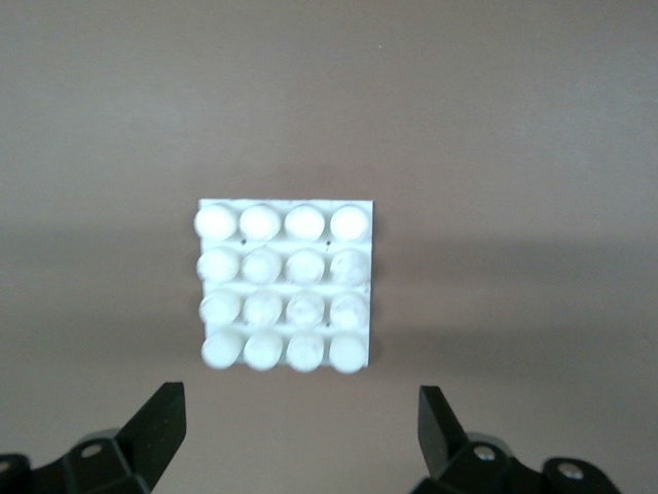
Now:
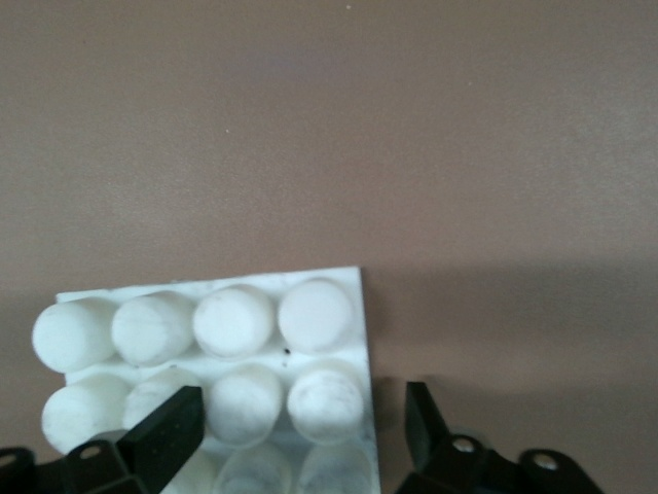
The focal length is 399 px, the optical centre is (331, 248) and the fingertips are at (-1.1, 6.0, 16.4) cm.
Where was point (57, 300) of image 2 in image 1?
[201, 203]
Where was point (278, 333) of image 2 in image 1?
[326, 232]
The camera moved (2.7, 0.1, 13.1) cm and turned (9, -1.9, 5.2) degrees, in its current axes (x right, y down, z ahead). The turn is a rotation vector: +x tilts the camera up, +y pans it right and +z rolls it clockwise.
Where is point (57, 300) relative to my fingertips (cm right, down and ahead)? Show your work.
Same point in image 1: (201, 203)
Lens distortion: small
Without the rotation = (201, 203) rotated by (-9, 1.9, -5.2) degrees = (215, 277)
Shift in x = 215 - 57 = 158 px
Pixels from centre = 215 - 331 = -116 px
Depth = (focal length * move right - pixels from centre * move ahead) / shift = (399 * 2.7 - (-116) * 13.1) / 158 = (1077.3 - (-1519.6)) / 158 = 2596.9 / 158 = 16.4 cm
Right of the camera ~ -11.4 cm
Down from the camera ~ 2.2 cm
From the fingertips = (right, down, depth) - fingertips = (-11.4, 2.2, 16.4) - (-1.1, 6.0, 16.4) = (-10.3, -3.8, 0.0) cm
If I closed now, would that point be between the fingertips? no
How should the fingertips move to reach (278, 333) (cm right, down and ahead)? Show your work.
Same point in image 1: (326, 232)
Lens distortion: small
Without the rotation = (326, 232) rotated by (-9, 1.9, -5.2) degrees = (341, 295)
Shift in x = 341 - 278 = 63 px
Pixels from centre = 341 - 331 = 10 px
Depth = (focal length * move right - pixels from centre * move ahead) / shift = (399 * 2.7 - 10 * 13.1) / 63 = (1077.3 - 131) / 63 = 946.3 / 63 = 15.0 cm
Right of the camera = (x - centre x) * depth / focal length = (278 - 331) * 15.0 / 399 = -2.0 cm
Down from the camera = (y - centre y) * depth / focal length = (333 - 248) * 15.0 / 399 = 3.2 cm
From the fingertips = (right, down, depth) - fingertips = (-2.0, 3.2, 15.0) - (-1.1, 6.0, 16.4) = (-0.9, -2.8, -1.4) cm
If I closed now, would that point be between the fingertips? no
